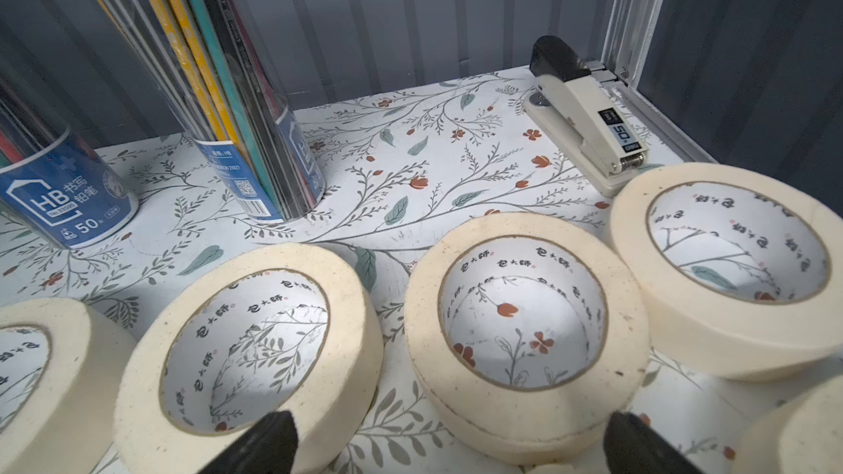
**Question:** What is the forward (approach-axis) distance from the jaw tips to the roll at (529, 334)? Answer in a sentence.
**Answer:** The roll at (529, 334) is 8.7 cm ahead.

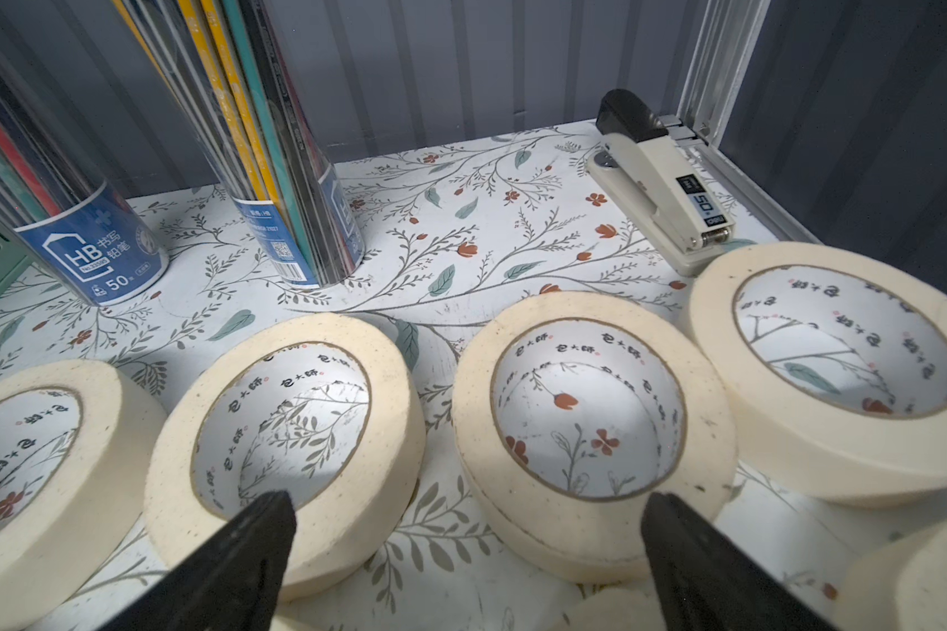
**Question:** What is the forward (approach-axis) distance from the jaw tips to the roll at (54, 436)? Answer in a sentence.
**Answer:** The roll at (54, 436) is 9.9 cm ahead.

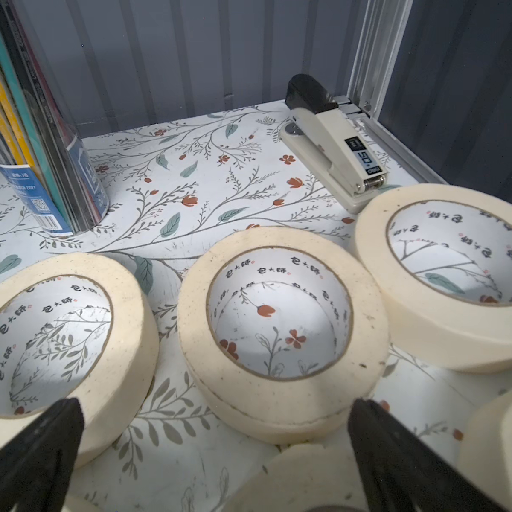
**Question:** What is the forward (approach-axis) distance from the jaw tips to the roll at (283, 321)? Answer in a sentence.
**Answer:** The roll at (283, 321) is 9.3 cm ahead.

